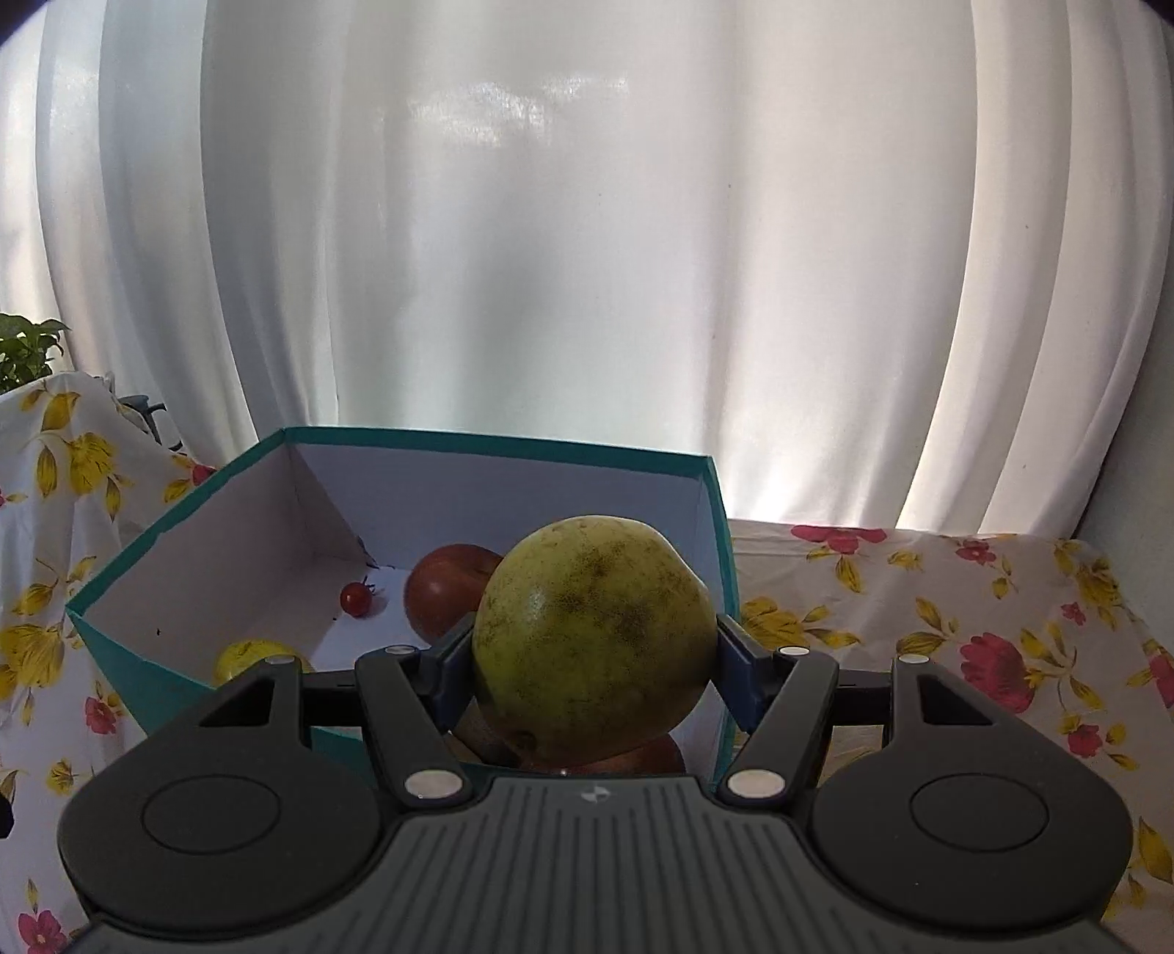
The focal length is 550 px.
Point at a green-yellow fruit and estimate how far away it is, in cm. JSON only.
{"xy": [591, 646], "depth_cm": 10.1}
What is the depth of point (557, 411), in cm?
42.4
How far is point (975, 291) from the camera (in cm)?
30.7
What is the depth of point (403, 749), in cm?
6.3
